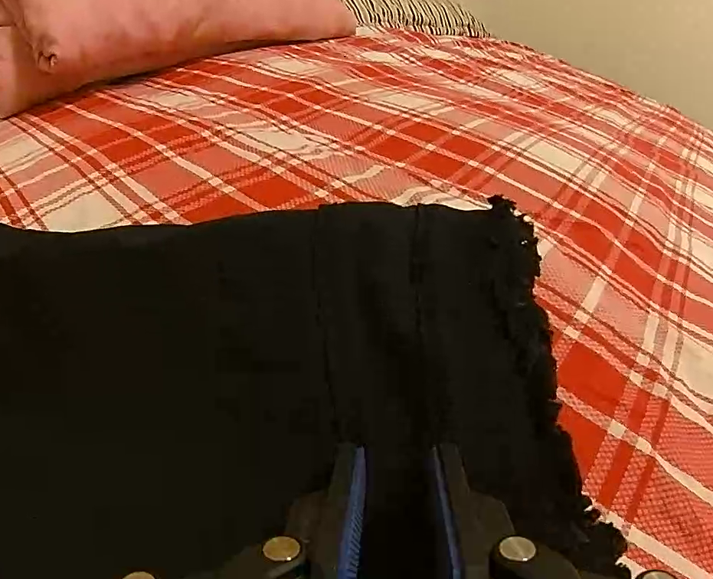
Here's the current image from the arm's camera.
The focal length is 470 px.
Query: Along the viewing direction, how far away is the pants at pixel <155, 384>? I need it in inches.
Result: About 5.1 inches
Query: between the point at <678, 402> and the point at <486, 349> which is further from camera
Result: The point at <678, 402>
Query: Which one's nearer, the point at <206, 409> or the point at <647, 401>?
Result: The point at <206, 409>
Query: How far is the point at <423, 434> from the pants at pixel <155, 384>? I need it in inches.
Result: About 3.1 inches
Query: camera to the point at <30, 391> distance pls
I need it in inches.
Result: About 4.9 inches
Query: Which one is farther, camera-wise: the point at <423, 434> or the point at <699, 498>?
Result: The point at <699, 498>
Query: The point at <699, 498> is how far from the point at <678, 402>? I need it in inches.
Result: About 2.2 inches
